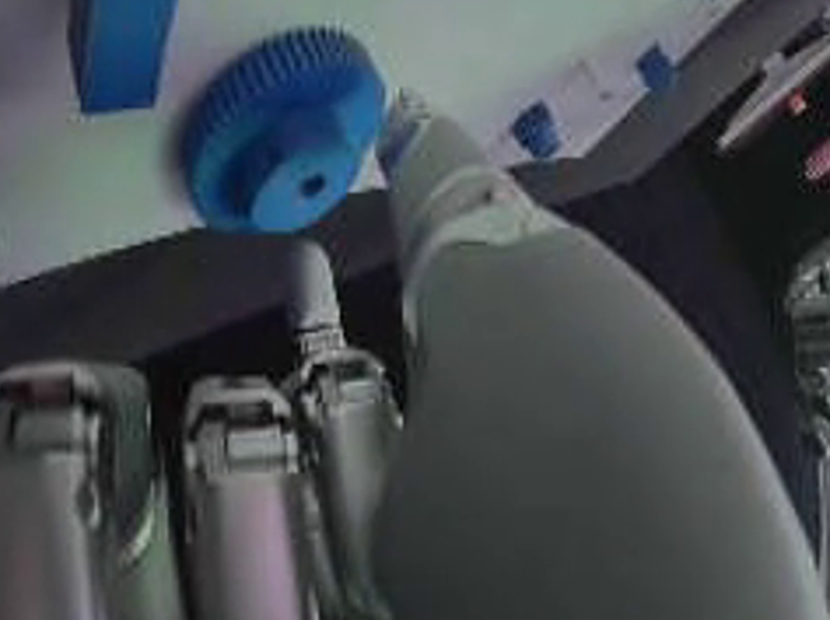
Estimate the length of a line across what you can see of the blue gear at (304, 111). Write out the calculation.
True size: about 5.7 cm
Edge pixels: (199, 217), (365, 51)
Size in pixels = sqrt((365 - 199)^2 + (217 - 51)^2) = 235 px
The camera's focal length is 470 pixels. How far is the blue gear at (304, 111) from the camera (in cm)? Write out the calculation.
Distance = focal length * true size / size in pixels = 470 * 5.7 / 235 = 11.4 cm
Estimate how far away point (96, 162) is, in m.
0.095
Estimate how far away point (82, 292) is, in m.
0.135
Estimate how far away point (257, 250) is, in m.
0.199
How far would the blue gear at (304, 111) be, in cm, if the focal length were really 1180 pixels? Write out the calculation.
Distance = focal length * true size / size in pixels = 1180 * 5.7 / 235 = 28.6 cm
